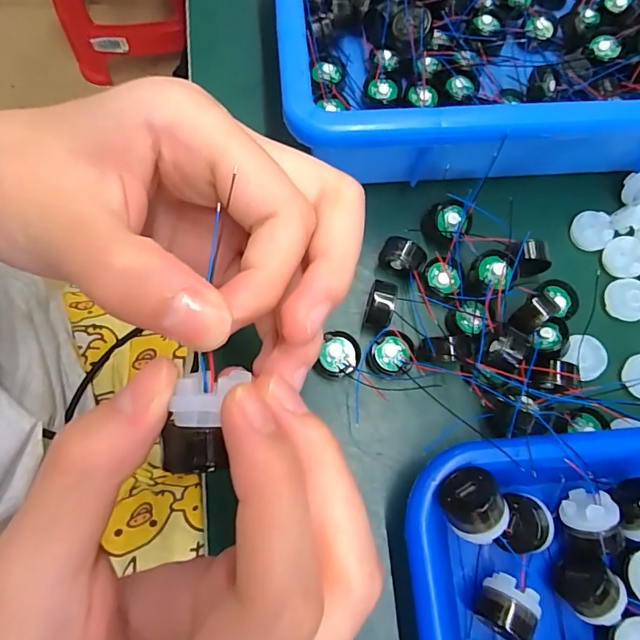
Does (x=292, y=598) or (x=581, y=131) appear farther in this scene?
(x=581, y=131)

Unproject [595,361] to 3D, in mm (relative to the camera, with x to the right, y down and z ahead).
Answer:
(129, 19, 212)

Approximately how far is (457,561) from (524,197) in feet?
0.60

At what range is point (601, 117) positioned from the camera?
0.622ft

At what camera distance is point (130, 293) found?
0.10 m

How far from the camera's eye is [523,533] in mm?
175

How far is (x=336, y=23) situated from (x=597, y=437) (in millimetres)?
243

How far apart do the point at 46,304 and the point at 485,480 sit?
347 millimetres

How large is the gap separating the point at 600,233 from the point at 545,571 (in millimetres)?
162

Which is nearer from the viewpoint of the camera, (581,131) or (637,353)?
(581,131)

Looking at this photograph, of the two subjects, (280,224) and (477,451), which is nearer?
(280,224)

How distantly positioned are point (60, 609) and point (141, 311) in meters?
0.07

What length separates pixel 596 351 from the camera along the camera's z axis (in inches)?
8.38

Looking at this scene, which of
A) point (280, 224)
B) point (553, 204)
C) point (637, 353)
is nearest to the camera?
point (280, 224)

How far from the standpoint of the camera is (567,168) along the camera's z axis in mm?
244

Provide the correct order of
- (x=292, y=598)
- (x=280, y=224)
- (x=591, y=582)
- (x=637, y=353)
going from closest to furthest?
(x=292, y=598) → (x=280, y=224) → (x=591, y=582) → (x=637, y=353)

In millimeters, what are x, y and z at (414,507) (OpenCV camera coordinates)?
(36, 70, 175)

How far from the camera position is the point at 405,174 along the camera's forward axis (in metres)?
0.23

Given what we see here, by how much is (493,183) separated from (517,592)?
19.2 cm

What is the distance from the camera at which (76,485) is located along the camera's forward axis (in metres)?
0.10

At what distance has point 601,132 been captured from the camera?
7.72 inches

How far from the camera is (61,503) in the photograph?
0.331ft

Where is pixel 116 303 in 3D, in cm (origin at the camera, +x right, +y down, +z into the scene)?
(-4.2, -0.3, 10.0)
